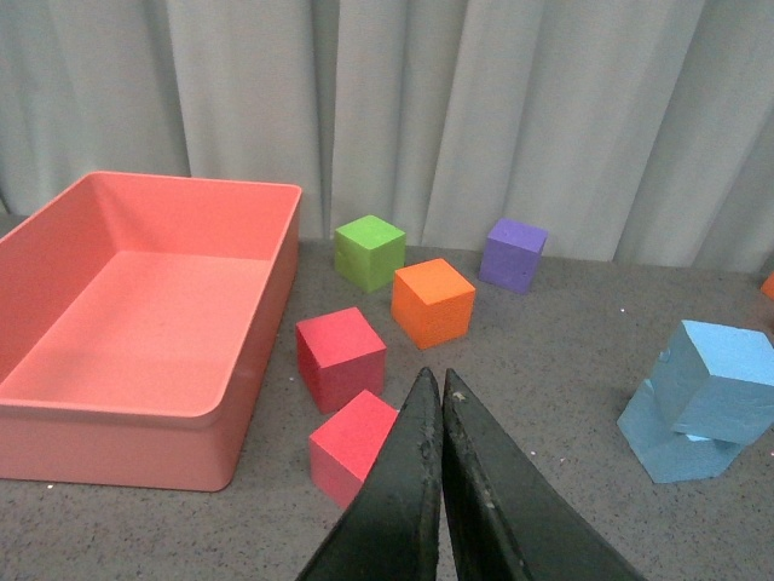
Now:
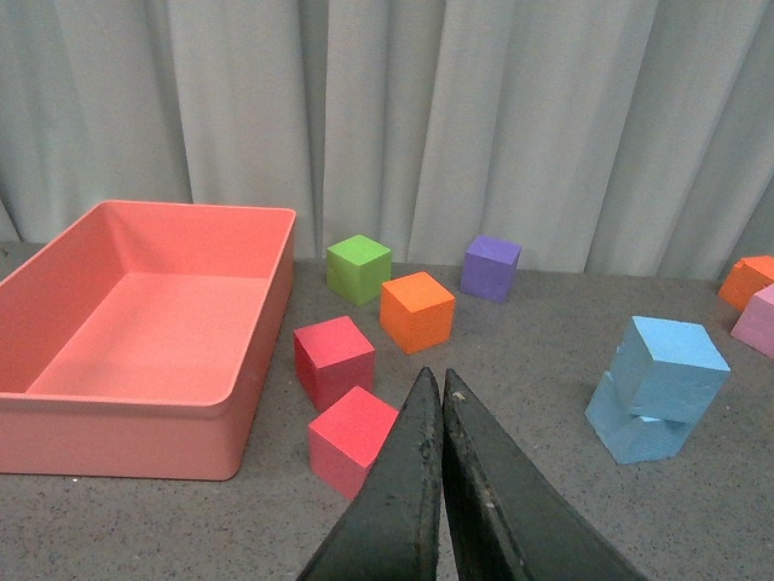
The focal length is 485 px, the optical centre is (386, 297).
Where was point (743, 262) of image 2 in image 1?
out of view
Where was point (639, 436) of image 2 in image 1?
[682, 455]
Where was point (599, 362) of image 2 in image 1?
[631, 363]
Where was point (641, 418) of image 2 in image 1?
[687, 436]
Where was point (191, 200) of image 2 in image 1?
[189, 173]
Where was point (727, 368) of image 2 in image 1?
out of view
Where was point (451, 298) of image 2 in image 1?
[471, 289]
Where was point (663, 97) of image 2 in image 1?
[717, 67]
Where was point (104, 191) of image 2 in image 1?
[95, 160]
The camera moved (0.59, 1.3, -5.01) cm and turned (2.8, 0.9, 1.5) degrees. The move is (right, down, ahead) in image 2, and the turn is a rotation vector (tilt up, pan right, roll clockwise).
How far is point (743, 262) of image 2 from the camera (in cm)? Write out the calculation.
Match in image 1: out of view, so can't triangulate
Estimated depth ~ 65.5 cm
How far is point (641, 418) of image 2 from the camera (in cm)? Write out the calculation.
Match in image 1: (687, 436)
Lens distortion: small
Corrected for the turn = (687, 436) rotated by (-2.8, -0.9, -1.5) degrees = (685, 453)
Parallax in x = 685 - 641 = 44 px
Pixels from centre = 685 - 386 = 299 px
Depth = (focal length * move right - pixels from centre * move ahead) / parallax = (485 * 0.59 - 299 * (-5.01)) / 44 = (286.15 - (-1497.99)) / 44 = 1784.14 / 44 = 40.5 cm
